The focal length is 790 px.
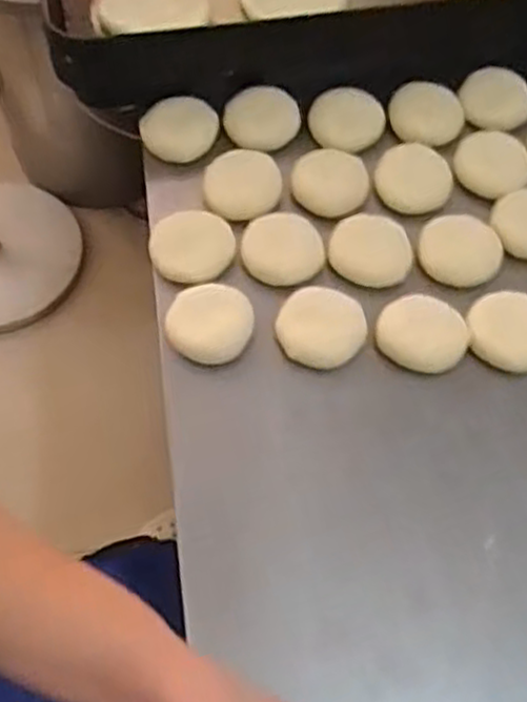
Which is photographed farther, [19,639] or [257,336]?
[257,336]

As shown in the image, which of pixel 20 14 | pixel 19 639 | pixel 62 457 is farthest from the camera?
pixel 62 457

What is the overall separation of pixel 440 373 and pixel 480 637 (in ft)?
0.631

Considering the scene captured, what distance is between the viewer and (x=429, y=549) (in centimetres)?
56.2

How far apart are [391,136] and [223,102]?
0.161 m

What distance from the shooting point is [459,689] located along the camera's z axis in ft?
1.691

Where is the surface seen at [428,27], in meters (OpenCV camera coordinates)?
(0.154, -0.303, 0.733)

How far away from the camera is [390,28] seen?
72.0 cm

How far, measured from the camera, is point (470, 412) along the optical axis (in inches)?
23.85

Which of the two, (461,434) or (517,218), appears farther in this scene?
(517,218)

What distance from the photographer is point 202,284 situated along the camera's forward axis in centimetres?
63.0

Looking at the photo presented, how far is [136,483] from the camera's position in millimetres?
1364

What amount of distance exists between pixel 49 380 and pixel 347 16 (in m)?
0.954

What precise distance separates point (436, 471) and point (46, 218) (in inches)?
48.02

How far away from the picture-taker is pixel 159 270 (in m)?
0.645

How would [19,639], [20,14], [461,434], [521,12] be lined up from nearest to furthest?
[19,639] → [461,434] → [521,12] → [20,14]

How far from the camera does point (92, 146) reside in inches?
62.77

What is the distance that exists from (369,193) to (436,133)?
105mm

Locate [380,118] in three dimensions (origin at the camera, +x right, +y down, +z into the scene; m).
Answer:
(0.106, -0.213, 0.714)

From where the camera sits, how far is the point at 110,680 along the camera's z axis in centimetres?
36.5

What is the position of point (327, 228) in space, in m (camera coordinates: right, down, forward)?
(0.055, -0.107, 0.686)

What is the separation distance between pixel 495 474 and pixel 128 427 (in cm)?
90.8
